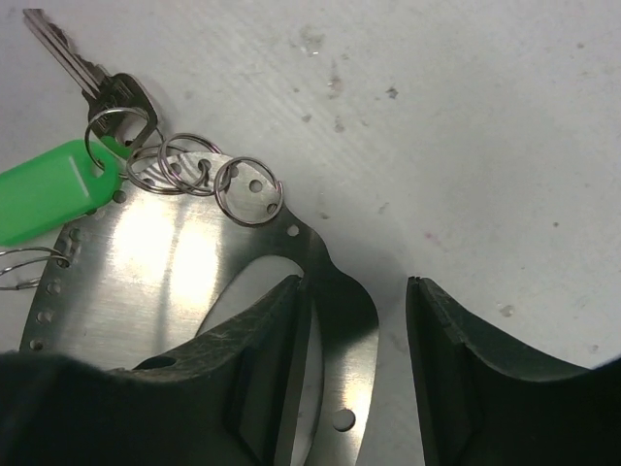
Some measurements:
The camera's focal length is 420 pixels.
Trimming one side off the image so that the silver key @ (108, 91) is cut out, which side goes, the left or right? left
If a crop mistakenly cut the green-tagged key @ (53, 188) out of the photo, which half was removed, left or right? left
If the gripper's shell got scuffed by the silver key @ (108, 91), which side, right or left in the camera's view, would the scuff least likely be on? right
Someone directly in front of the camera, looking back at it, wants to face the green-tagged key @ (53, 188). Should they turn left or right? right
